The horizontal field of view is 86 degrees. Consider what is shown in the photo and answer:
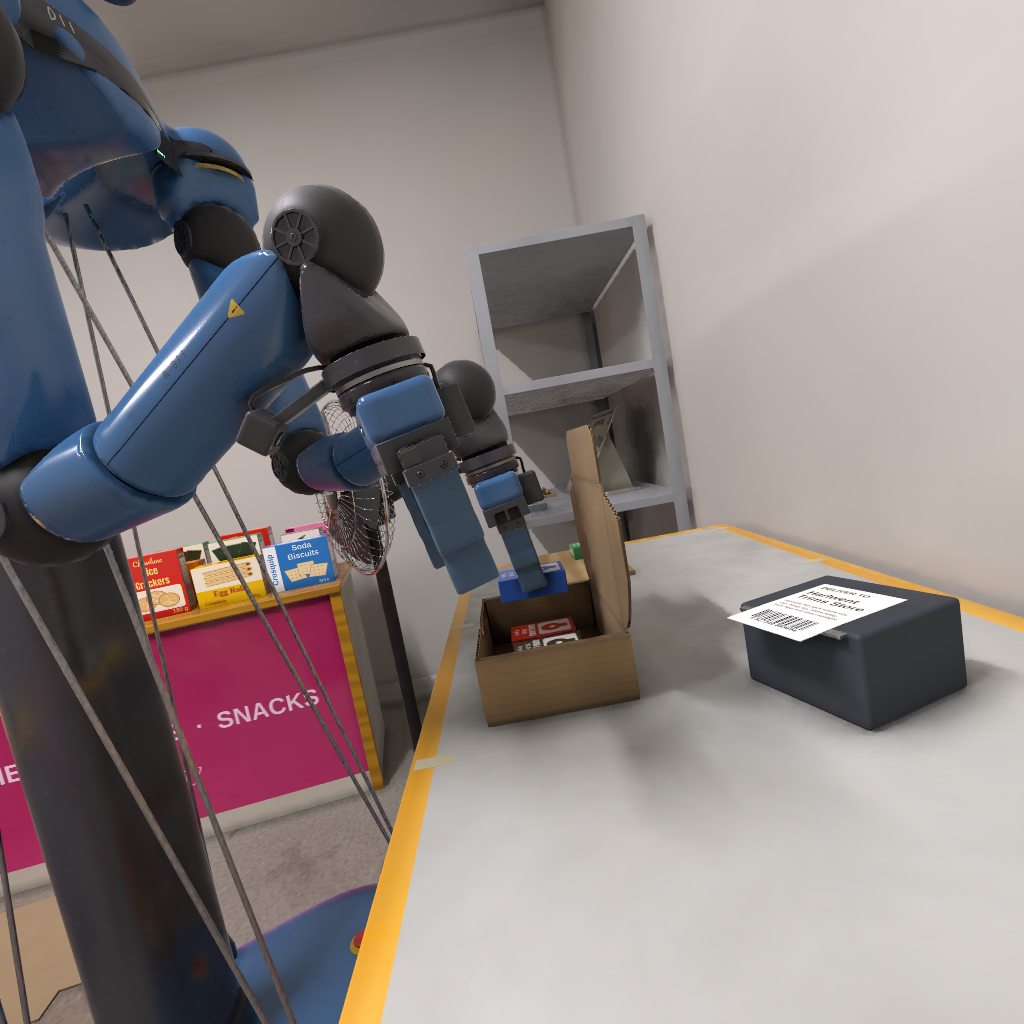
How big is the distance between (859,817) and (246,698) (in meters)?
1.761

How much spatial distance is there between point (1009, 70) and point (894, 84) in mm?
146

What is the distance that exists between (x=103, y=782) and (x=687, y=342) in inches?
52.76

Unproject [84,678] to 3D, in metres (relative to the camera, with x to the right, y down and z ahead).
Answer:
(-0.491, 0.191, 0.626)

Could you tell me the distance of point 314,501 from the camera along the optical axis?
2.335m

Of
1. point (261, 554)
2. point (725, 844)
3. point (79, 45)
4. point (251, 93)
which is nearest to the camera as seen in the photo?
point (725, 844)

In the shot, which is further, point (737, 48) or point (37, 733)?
point (737, 48)

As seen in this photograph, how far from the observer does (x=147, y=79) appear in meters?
2.143

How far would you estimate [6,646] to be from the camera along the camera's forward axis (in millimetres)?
595

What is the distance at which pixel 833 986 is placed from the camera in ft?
0.768

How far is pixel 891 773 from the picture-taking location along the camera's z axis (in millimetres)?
354

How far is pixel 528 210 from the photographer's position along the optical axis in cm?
222.8

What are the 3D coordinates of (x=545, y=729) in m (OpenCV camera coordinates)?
(0.030, 0.195, 0.489)

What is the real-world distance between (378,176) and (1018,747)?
8.318 ft

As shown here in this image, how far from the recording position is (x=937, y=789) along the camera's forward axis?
0.334 metres

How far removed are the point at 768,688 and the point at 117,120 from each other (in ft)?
2.891

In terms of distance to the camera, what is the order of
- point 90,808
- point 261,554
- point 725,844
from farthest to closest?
1. point 261,554
2. point 90,808
3. point 725,844

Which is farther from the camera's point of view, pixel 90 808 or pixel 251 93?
pixel 251 93

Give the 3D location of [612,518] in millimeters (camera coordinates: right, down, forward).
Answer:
(86, 6, 469)

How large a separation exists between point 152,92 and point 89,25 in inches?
85.31

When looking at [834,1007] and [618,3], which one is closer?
[834,1007]

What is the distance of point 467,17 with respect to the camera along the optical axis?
2.137 meters

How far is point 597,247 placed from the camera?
59.26 inches
